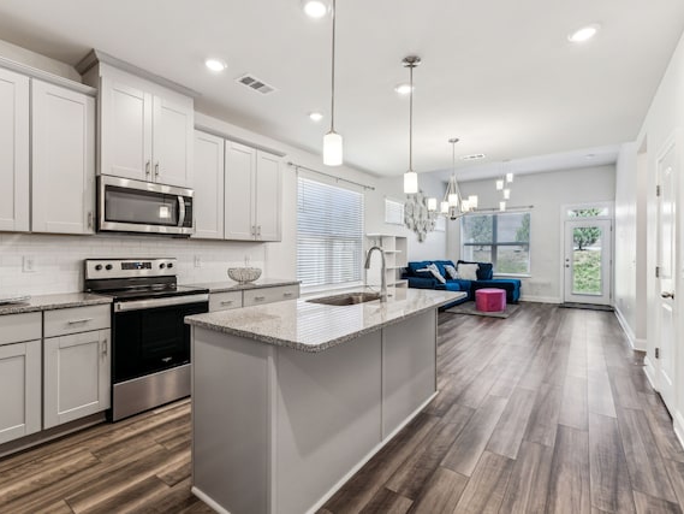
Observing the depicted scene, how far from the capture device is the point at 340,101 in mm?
3531

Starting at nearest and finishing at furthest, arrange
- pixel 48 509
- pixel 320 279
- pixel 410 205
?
pixel 48 509 < pixel 320 279 < pixel 410 205

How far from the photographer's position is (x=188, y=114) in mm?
3306

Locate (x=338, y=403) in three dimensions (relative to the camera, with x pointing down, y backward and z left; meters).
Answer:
(0.79, -1.95, 0.02)

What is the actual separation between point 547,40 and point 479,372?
2.96 meters

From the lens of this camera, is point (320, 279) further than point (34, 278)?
Yes

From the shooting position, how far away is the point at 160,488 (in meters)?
1.92

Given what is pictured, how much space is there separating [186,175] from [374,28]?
6.61 feet

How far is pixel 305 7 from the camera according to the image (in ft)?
7.23

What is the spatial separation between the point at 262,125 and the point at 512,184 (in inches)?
288

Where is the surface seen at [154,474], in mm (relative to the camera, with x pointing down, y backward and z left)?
(1227, -2034, 1059)

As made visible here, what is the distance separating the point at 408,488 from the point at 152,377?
2071 mm

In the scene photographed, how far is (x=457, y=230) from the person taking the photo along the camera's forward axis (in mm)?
10146

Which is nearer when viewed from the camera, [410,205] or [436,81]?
[436,81]

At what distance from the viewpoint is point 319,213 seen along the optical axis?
216 inches

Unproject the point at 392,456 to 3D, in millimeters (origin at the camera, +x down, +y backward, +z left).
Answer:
(1227, -2231, -309)

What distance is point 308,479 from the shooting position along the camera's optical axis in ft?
5.71

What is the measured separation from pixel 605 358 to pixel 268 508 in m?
4.33

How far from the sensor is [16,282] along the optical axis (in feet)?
8.51

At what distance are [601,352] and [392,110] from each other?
12.7ft

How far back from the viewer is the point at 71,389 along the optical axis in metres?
2.42

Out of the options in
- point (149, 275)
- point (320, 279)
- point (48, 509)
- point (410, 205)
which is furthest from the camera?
point (410, 205)

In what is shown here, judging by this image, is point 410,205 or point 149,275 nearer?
point 149,275
